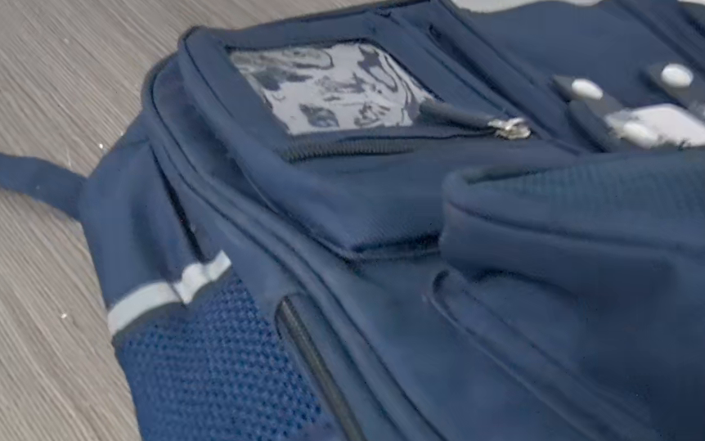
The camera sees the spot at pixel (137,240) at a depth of one hundred eighty-eight millimetres.
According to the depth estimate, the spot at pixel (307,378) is one hundred twenty-five millimetres from the camera.
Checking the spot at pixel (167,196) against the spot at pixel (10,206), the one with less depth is the spot at pixel (167,196).
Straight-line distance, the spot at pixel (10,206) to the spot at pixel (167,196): one hundred eighty-three millimetres.
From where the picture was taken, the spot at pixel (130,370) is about one hundred sixty-four millimetres away.
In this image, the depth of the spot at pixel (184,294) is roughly one hundred sixty-seven millimetres.
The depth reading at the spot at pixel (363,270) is one hundred forty-four millimetres.
